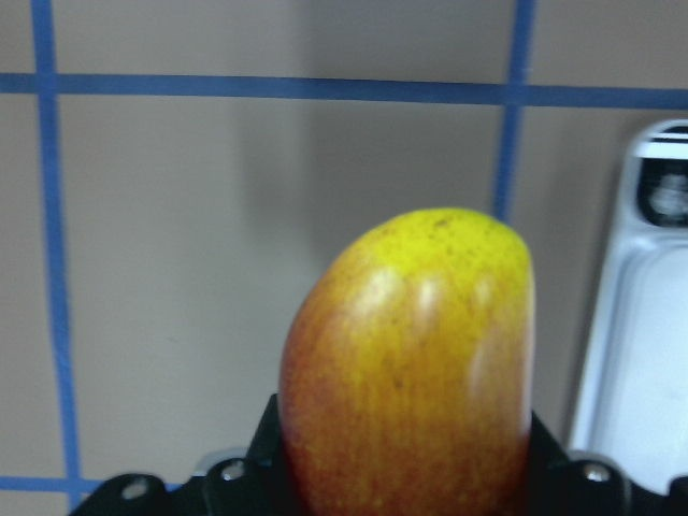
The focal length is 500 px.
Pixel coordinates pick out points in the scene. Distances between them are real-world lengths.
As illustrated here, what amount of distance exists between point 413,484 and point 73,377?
261 mm

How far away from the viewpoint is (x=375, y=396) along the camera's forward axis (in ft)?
0.361

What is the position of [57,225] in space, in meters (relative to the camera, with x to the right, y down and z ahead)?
(-0.163, -0.017, 0.277)

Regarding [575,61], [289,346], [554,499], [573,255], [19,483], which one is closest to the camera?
[554,499]

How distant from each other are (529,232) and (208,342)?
192mm

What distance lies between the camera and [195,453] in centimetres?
31.0

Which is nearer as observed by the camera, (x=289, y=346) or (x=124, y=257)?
(x=289, y=346)

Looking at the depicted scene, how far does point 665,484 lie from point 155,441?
0.302 meters

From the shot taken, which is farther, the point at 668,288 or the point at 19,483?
the point at 19,483

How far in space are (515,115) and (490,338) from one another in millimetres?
183

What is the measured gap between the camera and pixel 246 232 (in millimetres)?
277

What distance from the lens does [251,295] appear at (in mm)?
285

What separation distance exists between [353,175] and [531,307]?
0.527 feet

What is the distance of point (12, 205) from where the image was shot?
0.274 m

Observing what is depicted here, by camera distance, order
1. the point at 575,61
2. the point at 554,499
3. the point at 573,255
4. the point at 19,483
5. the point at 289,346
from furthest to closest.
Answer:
the point at 19,483 → the point at 573,255 → the point at 575,61 → the point at 289,346 → the point at 554,499

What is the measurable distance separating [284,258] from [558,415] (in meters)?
0.184

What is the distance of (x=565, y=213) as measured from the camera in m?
0.272

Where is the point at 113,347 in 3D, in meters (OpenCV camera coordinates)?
(-0.140, 0.053, 0.294)

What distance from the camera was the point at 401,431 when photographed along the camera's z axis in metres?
0.110

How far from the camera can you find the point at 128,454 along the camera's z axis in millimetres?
310

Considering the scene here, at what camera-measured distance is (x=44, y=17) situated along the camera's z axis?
0.253m

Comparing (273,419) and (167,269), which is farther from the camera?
(167,269)

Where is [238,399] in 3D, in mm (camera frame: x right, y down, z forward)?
(-69, 85, 301)
